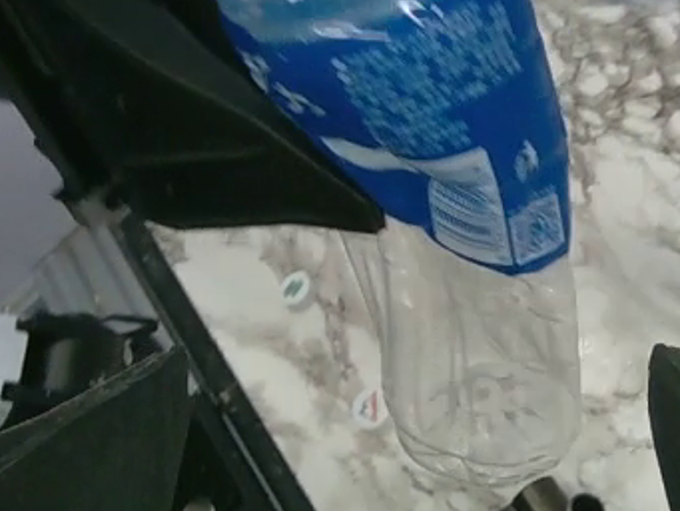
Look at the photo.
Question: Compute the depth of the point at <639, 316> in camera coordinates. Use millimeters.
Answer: 478

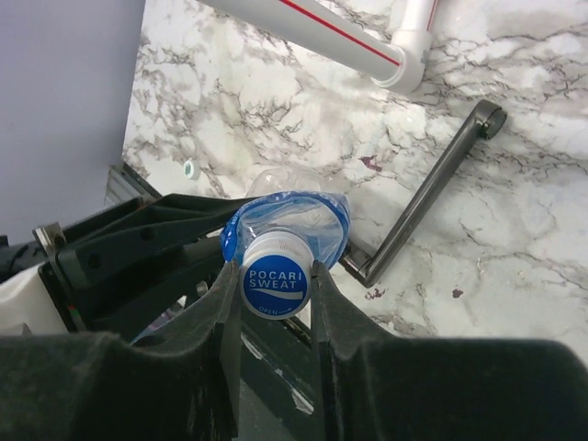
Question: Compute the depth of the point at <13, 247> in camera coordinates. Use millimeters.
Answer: 246

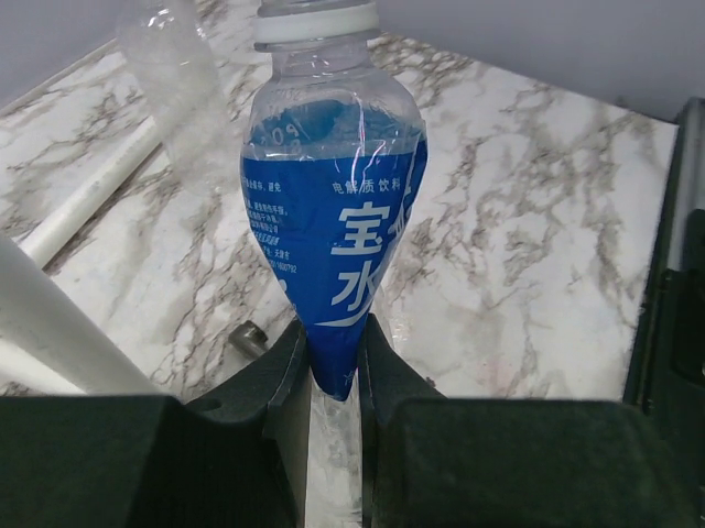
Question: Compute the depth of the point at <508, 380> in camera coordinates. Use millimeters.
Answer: 347

